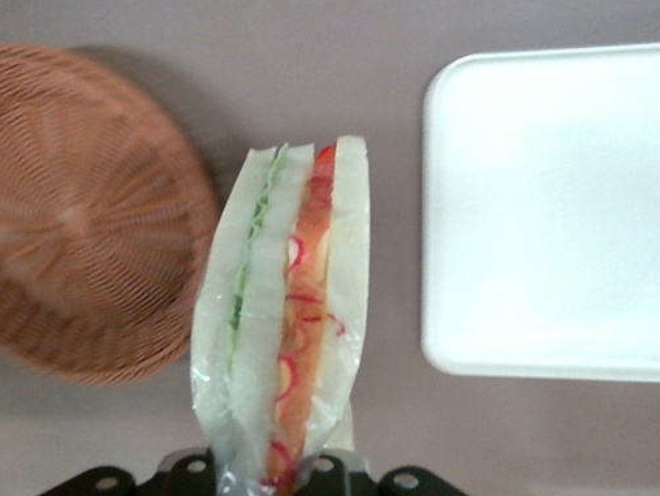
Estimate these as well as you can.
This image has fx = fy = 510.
Query: depth from camera for pixel (237, 169)
Result: I'd estimate 42.3 cm.
Query: Can you tell how far the wrapped sandwich is from the camera?
Result: 11.9 cm, roughly.
Query: how far away is pixel (246, 357) from the camera in this shot
Result: Depth: 11.8 cm.
